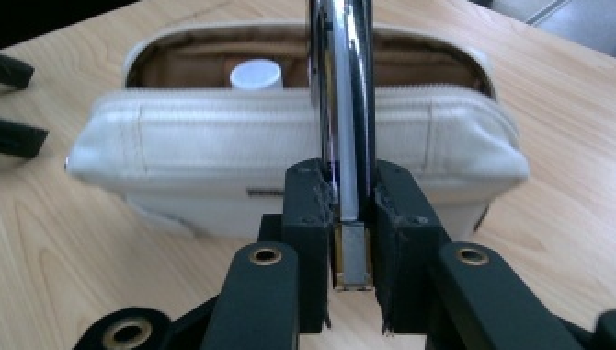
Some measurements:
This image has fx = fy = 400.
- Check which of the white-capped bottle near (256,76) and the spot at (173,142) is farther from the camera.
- the white-capped bottle near (256,76)
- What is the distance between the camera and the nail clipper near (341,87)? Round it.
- 0.09 m
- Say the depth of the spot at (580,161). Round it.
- 0.28 m
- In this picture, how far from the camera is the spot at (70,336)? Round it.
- 0.21 m
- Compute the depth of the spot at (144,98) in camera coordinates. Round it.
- 0.16 m
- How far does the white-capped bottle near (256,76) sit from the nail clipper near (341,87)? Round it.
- 0.11 m
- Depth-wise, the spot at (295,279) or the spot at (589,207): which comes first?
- the spot at (295,279)
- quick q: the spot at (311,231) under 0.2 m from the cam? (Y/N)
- Y
